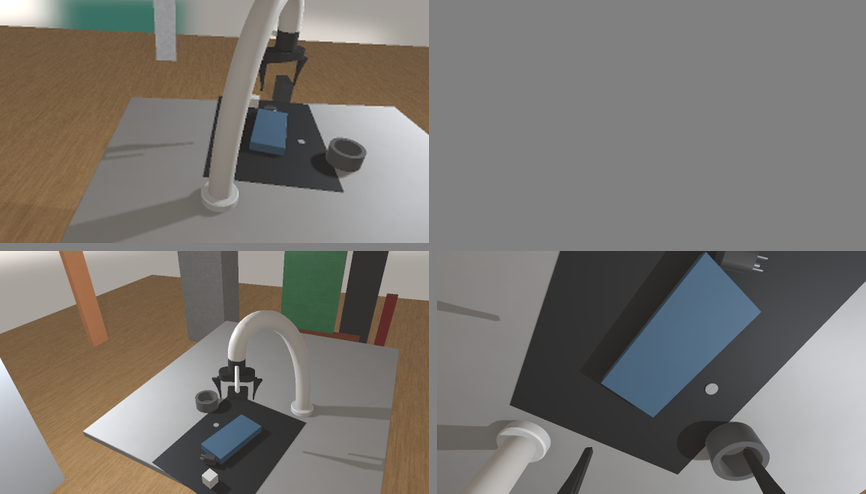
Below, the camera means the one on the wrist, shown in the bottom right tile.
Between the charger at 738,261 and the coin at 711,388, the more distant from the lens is the coin.
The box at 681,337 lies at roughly 0.251m from the camera.
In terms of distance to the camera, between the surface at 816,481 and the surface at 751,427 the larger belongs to the surface at 816,481.
